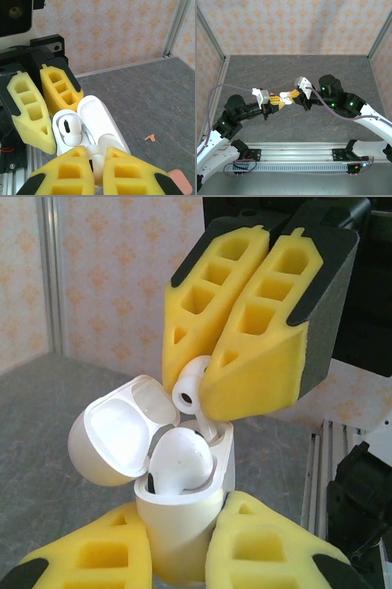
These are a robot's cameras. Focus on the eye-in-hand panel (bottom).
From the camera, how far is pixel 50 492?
19.86 inches

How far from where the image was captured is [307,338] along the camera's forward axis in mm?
104

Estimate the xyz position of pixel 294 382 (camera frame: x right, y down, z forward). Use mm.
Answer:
(32, -4, 113)

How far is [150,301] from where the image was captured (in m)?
0.812

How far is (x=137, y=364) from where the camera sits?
2.956ft

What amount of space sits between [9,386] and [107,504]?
1.353ft

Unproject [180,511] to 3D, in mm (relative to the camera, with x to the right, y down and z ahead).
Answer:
(-3, 25, 72)

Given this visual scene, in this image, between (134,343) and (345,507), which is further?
(134,343)

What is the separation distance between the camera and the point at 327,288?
10.3 centimetres

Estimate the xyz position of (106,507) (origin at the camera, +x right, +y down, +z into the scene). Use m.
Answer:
(-0.132, 0.168, 0.496)

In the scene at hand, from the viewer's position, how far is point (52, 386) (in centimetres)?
76.4

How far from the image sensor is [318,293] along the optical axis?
10.3 centimetres

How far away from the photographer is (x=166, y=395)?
11.5 centimetres

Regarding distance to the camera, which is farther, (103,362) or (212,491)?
(103,362)

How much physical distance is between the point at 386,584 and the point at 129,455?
519mm

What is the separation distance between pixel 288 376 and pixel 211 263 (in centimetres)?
5.0

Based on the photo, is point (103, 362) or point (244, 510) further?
point (103, 362)

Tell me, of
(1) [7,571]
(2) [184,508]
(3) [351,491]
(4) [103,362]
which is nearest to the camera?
(2) [184,508]

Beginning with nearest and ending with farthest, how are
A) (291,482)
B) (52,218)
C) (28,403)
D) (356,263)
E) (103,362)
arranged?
(356,263)
(291,482)
(28,403)
(52,218)
(103,362)

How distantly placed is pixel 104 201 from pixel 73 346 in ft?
1.265

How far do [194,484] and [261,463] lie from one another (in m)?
0.578

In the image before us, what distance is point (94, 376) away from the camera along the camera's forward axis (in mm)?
835

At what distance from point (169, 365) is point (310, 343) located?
45mm
